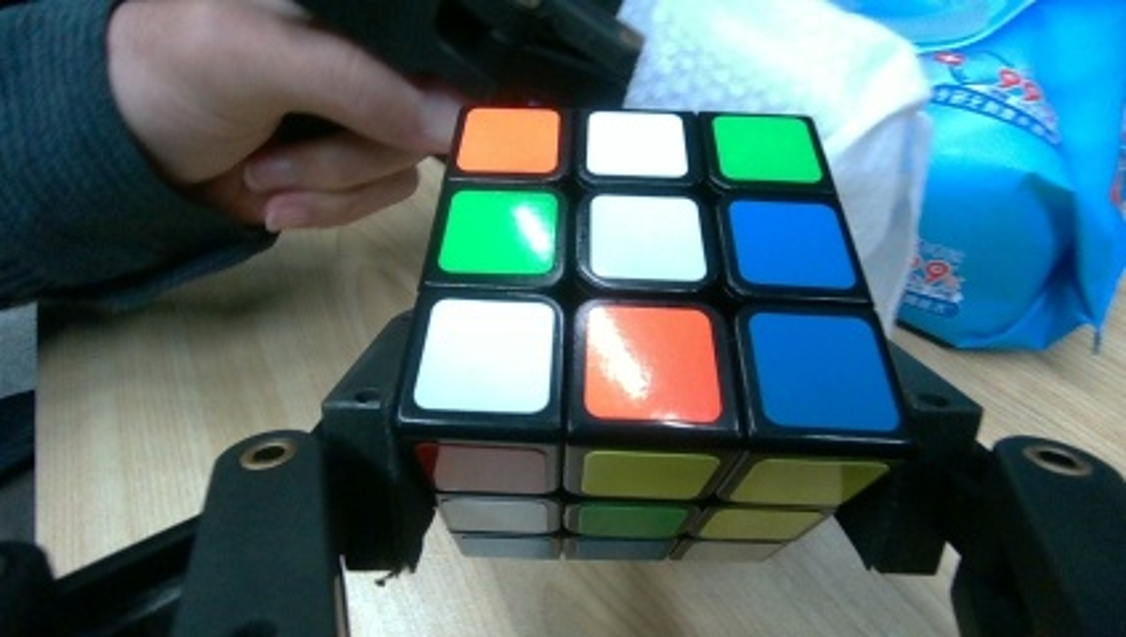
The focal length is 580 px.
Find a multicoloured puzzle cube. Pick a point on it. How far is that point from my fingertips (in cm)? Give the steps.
Where the fingertips would meet: at (607, 351), depth ~ 11.2 cm
Multicoloured puzzle cube: at (651, 402), depth ~ 5.5 cm
Ahead = object depth - fingertip depth = 5.5 - 11.2 = -5.7 cm
Right of the fingertips ~ 0.0 cm
Down from the fingertips ~ 0.1 cm
Distance = sqrt(ahead**2 + right**2 + down**2) = sqrt((-5.7)**2 + 0.0**2 + 0.1**2) = 5.7 cm
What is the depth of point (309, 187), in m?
0.154
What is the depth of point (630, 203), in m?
0.070
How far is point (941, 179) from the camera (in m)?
0.152
